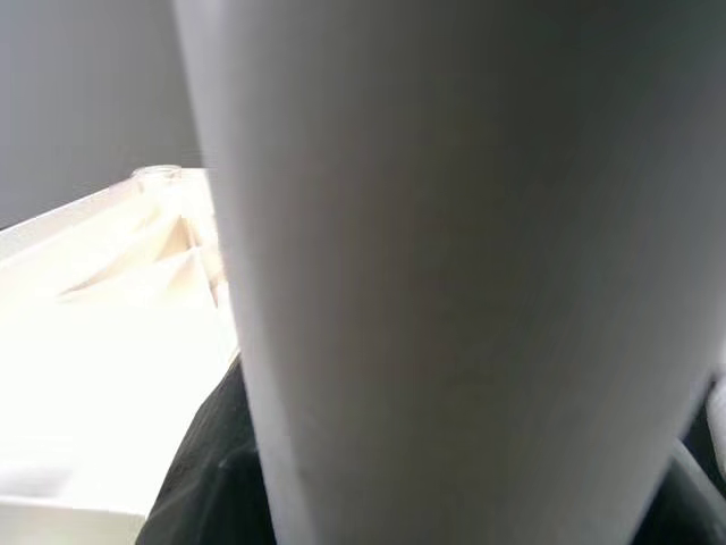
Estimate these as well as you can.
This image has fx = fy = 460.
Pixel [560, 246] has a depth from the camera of 1.9 inches.
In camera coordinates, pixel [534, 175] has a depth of 1.8 inches.
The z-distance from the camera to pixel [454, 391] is 2.1 inches.
